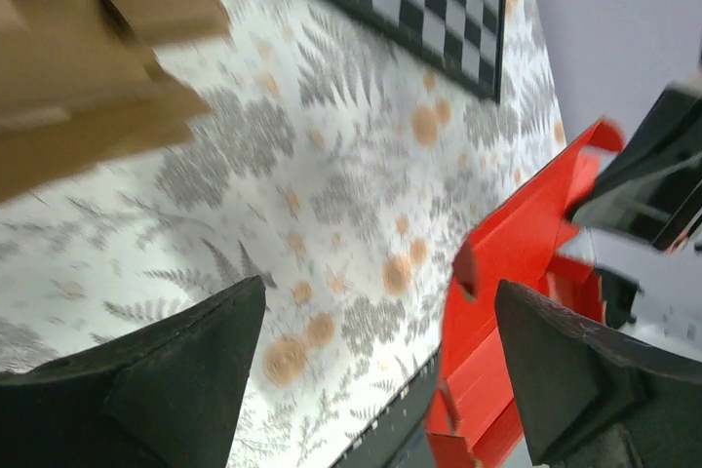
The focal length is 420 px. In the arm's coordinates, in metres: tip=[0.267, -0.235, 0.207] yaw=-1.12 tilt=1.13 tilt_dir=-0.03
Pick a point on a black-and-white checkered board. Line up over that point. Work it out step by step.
Black-and-white checkered board: at (448, 29)
Spot straight below the gripper: (181, 277)
Offset right in the image ~ 0.268 m
Offset up in the image ~ 0.276 m
Image right, in the arm's axes = (cos(yaw), sin(yaw)) = (cos(-1.12), sin(-1.12)) = (0.436, -0.900)
Image up, in the arm's axes = (-sin(yaw), cos(yaw)) = (0.900, 0.436)
Move = offset right * image right + offset up * image up = 0.268 * (0.436, -0.900) + 0.276 * (0.900, 0.436) = (0.365, -0.121) m
Target = tip + move = (0.267, -0.235) + (0.365, -0.121) = (0.632, -0.356) m
Length of the move = sqrt(0.365**2 + (-0.121)**2) = 0.385 m
Lined up before moving (within 0.02 m)? 0.385 >= 0.02, so no
